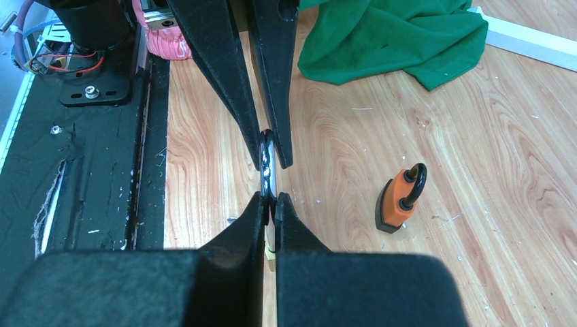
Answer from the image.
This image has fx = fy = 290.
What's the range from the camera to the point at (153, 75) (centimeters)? 34.9cm.
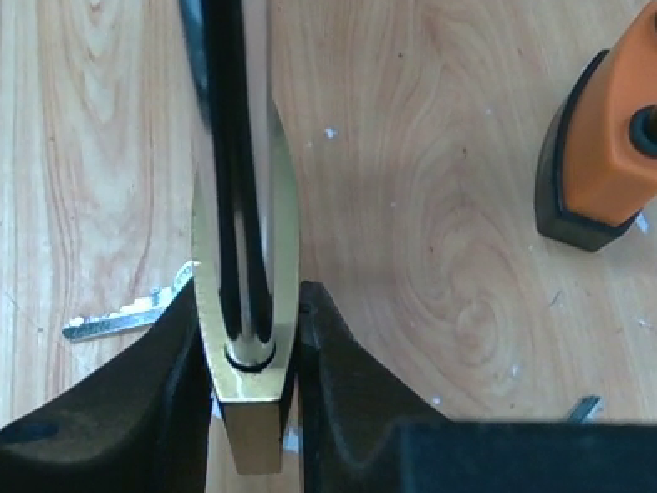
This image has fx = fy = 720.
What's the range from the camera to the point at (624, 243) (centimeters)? 17.8cm.
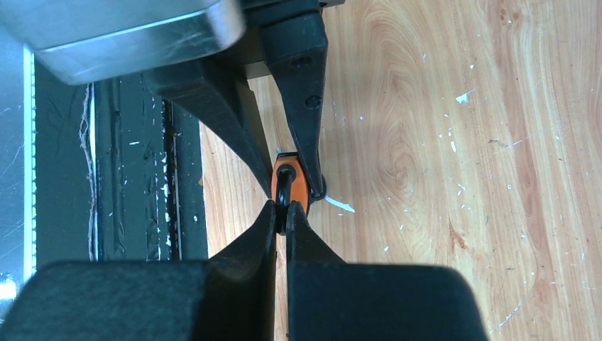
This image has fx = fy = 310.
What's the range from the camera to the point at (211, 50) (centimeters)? 6.2cm.
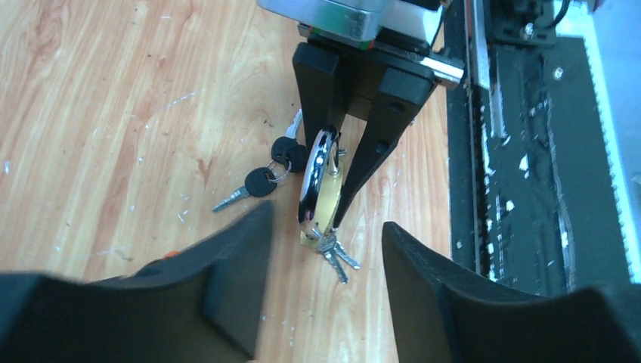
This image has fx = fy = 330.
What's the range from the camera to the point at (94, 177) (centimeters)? 25.3cm.
